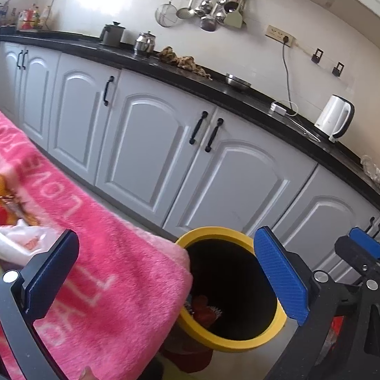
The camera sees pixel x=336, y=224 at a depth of sixty-nine centimetres.
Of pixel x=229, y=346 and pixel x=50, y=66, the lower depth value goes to pixel x=229, y=346.
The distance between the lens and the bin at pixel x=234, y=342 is twenty-seven centimetres.
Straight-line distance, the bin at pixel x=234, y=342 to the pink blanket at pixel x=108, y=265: twenty-three centimetres.
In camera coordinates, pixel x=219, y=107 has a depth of sixty-six centimetres.
